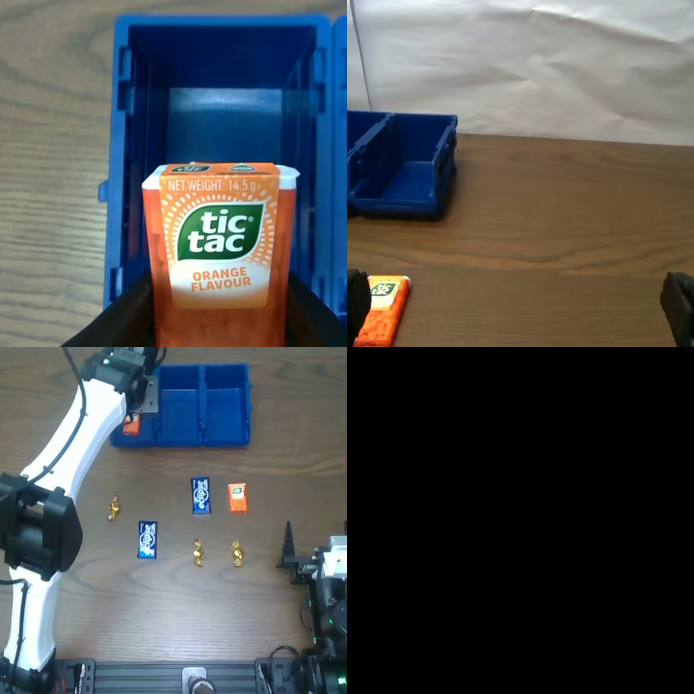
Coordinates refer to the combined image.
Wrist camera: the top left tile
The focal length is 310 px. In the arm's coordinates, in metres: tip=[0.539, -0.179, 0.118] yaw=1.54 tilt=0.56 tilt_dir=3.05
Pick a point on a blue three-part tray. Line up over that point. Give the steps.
Blue three-part tray: pixel (221, 39)
Going straight down, the gripper lands at: (214, 290)
Offset right in the image ~ 0.000 m
Offset up in the image ~ 0.107 m
Image right, in the arm's axes = (cos(yaw), sin(yaw)) = (cos(1.54), sin(1.54)) = (0.031, 1.000)
Image up, in the arm's axes = (-sin(yaw), cos(yaw)) = (-1.000, 0.031)
Move = offset right * image right + offset up * image up = 0.000 * (0.031, 1.000) + 0.107 * (-1.000, 0.031) = (-0.107, 0.003) m
New position = tip + move = (0.539, -0.179) + (-0.107, 0.003) = (0.432, -0.176) m
Distance to move = sqrt((-0.107)**2 + 0.003**2) = 0.107 m
Lined up before moving (within 0.02 m)? 0.107 >= 0.02, so no
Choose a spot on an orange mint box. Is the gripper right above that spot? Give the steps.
Orange mint box: pixel (223, 245)
Going straight down, the gripper lands at: (214, 290)
Offset right in the image ~ 0.002 m
Offset up in the image ~ 0.017 m
Image right, in the arm's axes = (cos(yaw), sin(yaw)) = (cos(1.54), sin(1.54)) = (0.031, 1.000)
Image up, in the arm's axes = (-sin(yaw), cos(yaw)) = (-1.000, 0.031)
Move = offset right * image right + offset up * image up = 0.002 * (0.031, 1.000) + 0.017 * (-1.000, 0.031) = (-0.017, 0.003) m
New position = tip + move = (0.539, -0.179) + (-0.017, 0.003) = (0.522, -0.176) m
Distance to move = sqrt((-0.017)**2 + 0.003**2) = 0.017 m
Lined up (within 0.02 m)? 0.017 < 0.02, so yes
